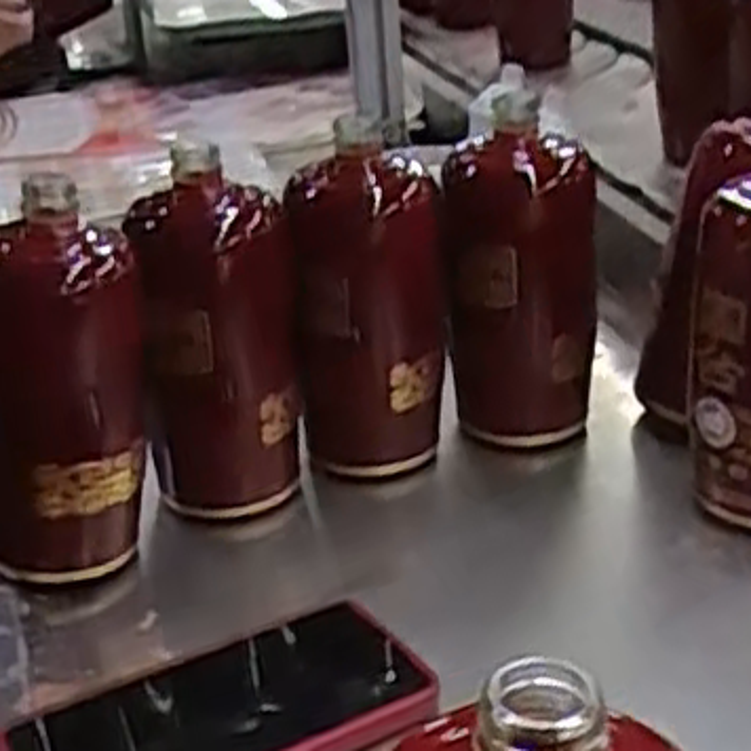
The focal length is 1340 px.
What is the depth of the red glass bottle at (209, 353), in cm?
70.5
